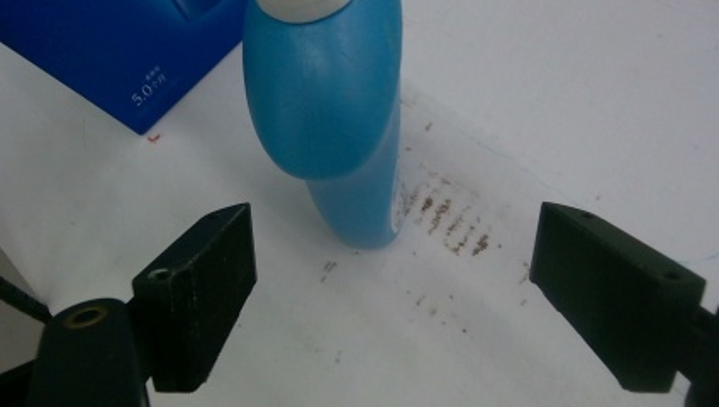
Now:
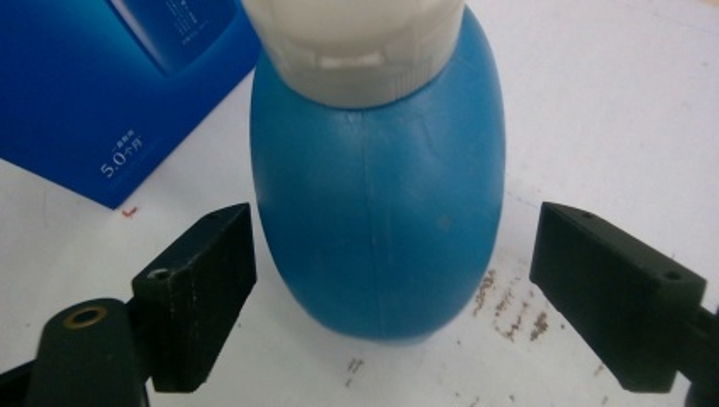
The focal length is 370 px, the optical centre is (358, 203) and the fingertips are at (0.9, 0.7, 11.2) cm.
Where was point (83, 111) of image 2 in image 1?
[120, 45]
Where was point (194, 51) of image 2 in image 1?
[210, 3]
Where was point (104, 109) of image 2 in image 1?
[136, 45]
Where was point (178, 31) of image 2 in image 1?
out of view
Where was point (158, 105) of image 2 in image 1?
[180, 46]
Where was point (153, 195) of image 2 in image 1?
[174, 125]
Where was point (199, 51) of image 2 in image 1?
[214, 3]
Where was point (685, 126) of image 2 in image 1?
[631, 89]
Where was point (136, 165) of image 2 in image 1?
[161, 97]
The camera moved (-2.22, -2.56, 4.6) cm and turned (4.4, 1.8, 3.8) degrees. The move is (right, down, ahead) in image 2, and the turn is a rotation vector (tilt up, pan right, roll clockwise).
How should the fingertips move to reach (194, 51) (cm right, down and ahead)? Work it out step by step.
In image 1: (210, 3)
Lens distortion: small
Without the rotation = (210, 3) rotated by (-4.4, -1.8, -3.8) degrees = (190, 46)
Parallax in y = 46 − 51 = -5 px, too small to triangulate
Estimated depth ≈ 23.8 cm
Right of the camera ≈ -10.7 cm
Down from the camera ≈ -9.8 cm
From the fingertips = (right, down, depth) − fingertips = (-10.7, -9.8, 23.8) − (0.9, 0.7, 11.2) = (-11.6, -10.5, 12.6) cm
Between the fingers? no
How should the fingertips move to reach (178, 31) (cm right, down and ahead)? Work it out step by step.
In image 1: out of view, so can't triangulate
Estimated depth ≈ 22.2 cm
Right of the camera = (x − centre x) × depth / focal length = (178 − 358) × 22.2 / 370 = -10.8 cm
Down from the camera = (y − centre y) × depth / focal length = (31 − 203) × 22.2 / 370 = -10.3 cm
From the fingertips = (right, down, depth) − fingertips = (-10.8, -10.3, 22.2) − (0.9, 0.7, 11.2) = (-11.7, -11.0, 11.0) cm
Between the fingers? no
